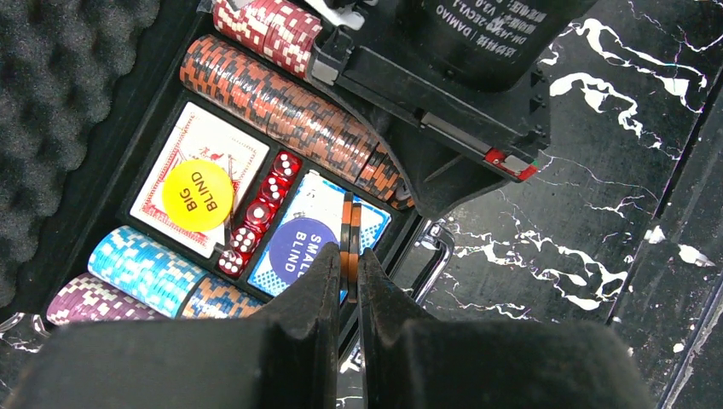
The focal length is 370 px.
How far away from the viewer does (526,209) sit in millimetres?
282

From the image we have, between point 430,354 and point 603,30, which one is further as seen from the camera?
point 603,30

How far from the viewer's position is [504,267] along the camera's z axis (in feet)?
0.93

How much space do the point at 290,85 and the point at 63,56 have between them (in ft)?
0.42

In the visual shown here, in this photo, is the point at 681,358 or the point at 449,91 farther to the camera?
the point at 681,358

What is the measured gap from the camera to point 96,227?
0.808 feet

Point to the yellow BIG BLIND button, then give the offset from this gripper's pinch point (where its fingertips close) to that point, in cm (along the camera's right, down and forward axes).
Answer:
[198, 195], offset (-10.2, -2.6, 9.6)

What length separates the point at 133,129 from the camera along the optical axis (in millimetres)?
244

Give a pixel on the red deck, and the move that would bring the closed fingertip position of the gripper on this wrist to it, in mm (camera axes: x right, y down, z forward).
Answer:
[205, 145], offset (-101, -61, 106)

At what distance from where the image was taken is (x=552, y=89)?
0.28 m

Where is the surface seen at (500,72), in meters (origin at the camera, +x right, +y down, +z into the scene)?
(0.050, -0.047, 0.127)

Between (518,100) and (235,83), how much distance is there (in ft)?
0.56

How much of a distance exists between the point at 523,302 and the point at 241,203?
0.23 meters

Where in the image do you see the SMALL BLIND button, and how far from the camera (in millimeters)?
[300,249], 246 millimeters

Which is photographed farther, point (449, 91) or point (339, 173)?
point (339, 173)

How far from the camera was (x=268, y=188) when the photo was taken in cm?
25.5

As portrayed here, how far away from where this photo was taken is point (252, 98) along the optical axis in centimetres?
23.2

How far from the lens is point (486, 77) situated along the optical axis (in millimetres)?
128

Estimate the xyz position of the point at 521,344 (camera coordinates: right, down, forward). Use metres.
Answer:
(0.015, 0.012, 0.032)

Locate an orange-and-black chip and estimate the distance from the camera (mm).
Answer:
(349,229), 133 mm

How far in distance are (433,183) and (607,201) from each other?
17.6 centimetres
